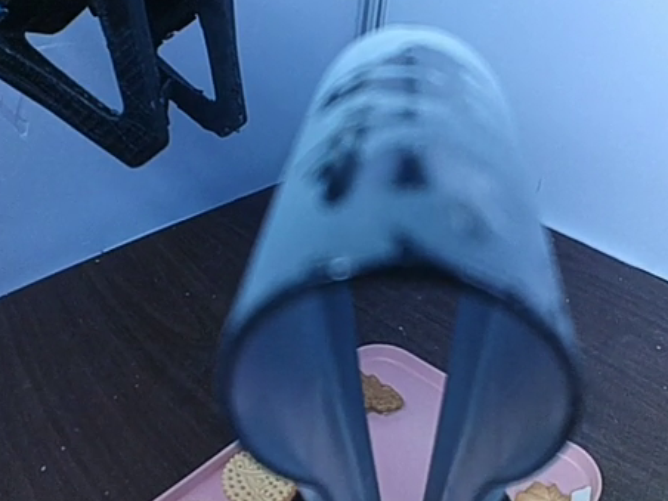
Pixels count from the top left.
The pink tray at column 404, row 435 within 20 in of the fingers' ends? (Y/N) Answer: Y
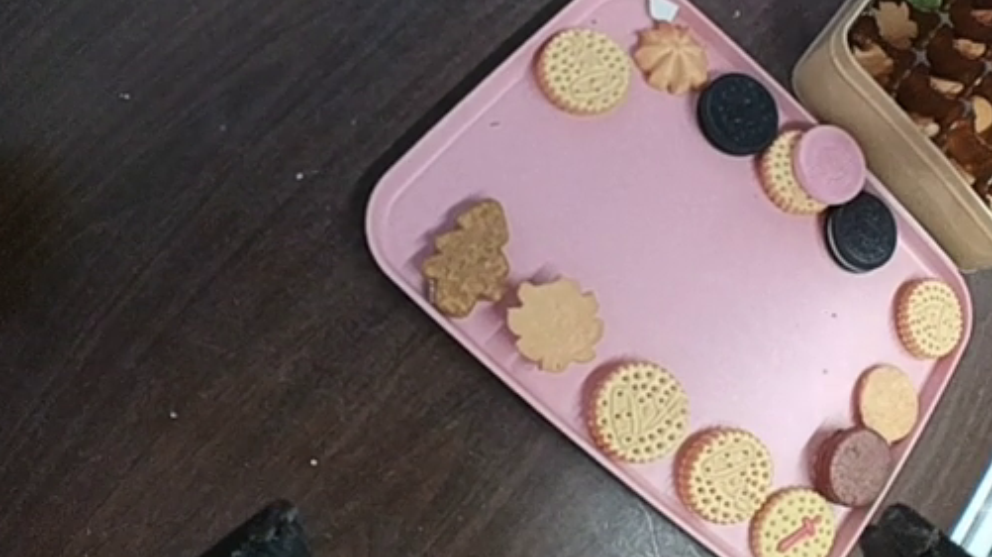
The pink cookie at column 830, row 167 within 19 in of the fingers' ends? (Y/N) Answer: Y
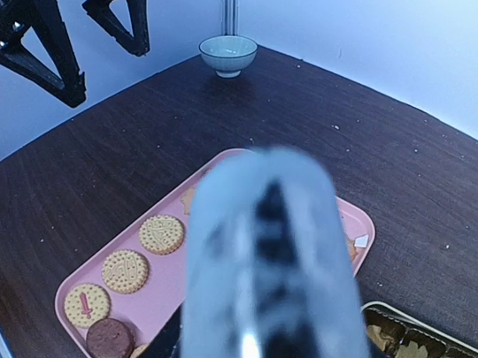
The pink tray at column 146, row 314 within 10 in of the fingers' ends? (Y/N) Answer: Y
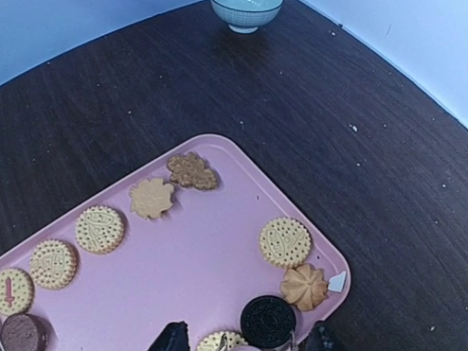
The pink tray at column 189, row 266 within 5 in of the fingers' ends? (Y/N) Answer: N
